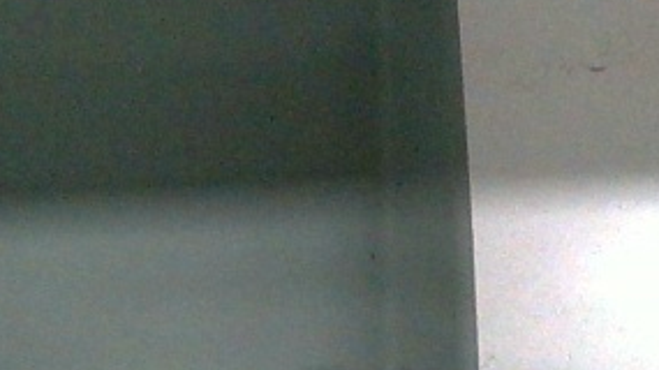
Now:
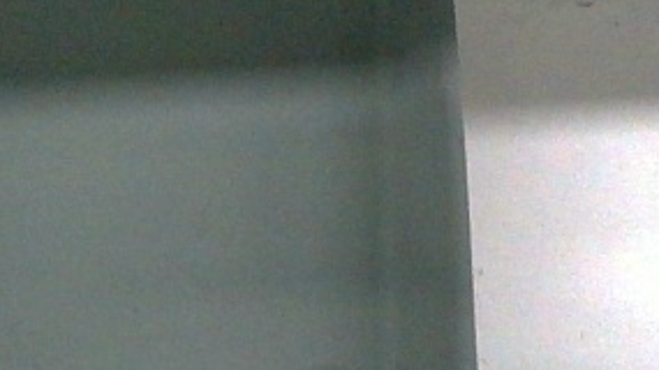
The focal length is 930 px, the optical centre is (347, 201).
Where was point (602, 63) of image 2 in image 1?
[615, 130]
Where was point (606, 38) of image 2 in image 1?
[620, 103]
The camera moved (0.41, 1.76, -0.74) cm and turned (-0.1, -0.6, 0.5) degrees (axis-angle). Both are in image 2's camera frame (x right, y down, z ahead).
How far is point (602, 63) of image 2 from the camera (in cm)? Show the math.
Match in image 1: (615, 130)
Lens distortion: small
Corrected for the turn = (615, 130) rotated by (0.1, 0.6, -0.5) degrees = (625, 126)
Shift in y = 126 − 63 = 63 px
Pixels from centre = 126 − 201 = -75 px
Depth = (focal length × move down − pixels from centre × move ahead) ÷ shift = (930 × 1.76 − (-75) × (-0.74)) ÷ 63 = (1636.8 − 55.5) ÷ 63 = 1581.3 ÷ 63 = 25.1 cm
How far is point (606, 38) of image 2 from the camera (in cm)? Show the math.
Match in image 1: (620, 103)
Lens distortion: small
Corrected for the turn = (620, 103) rotated by (0.1, 0.6, -0.5) degrees = (630, 99)
Shift in y = 99 − 38 = 61 px
Pixels from centre = 99 − 201 = -102 px
Depth = (focal length × move down − pixels from centre × move ahead) ÷ shift = (930 × 1.76 − (-102) × (-0.74)) ÷ 61 = (1636.8 − 75.48) ÷ 61 = 1561.32 ÷ 61 = 25.6 cm
